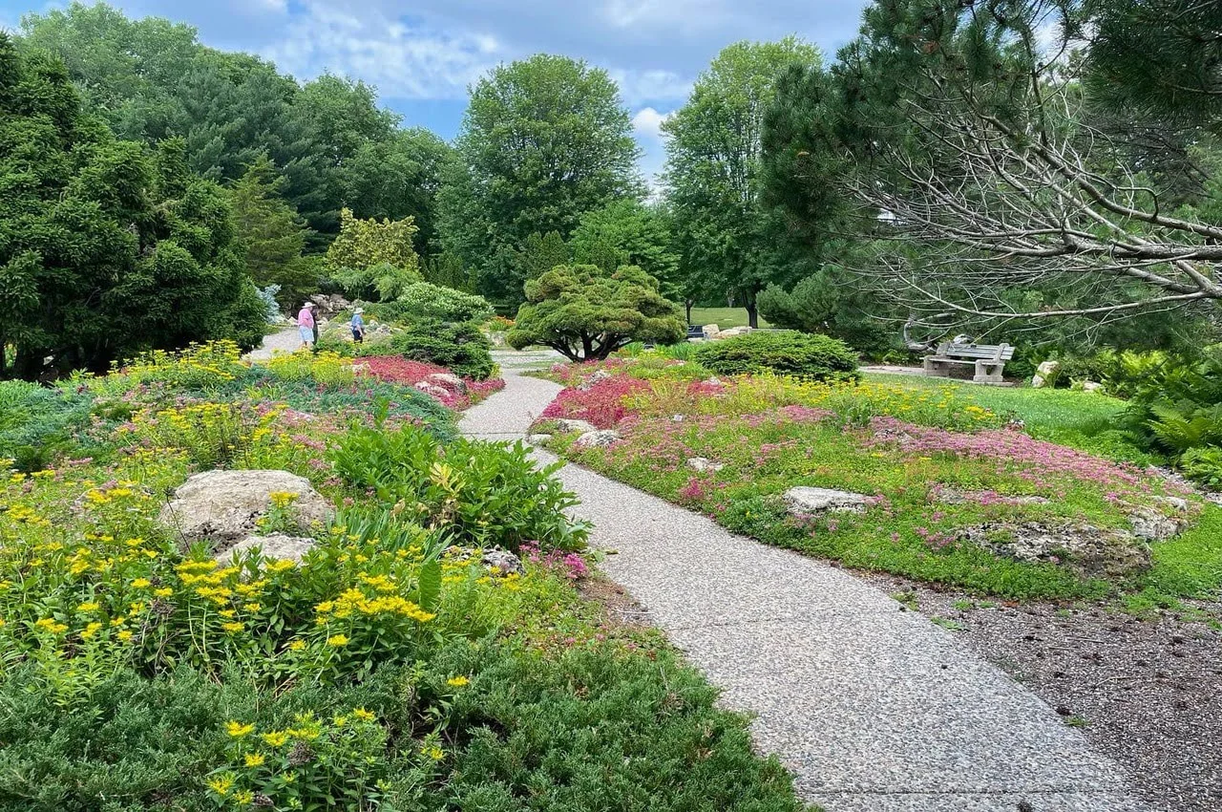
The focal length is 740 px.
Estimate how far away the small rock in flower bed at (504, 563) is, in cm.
476.6
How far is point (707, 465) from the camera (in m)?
7.857
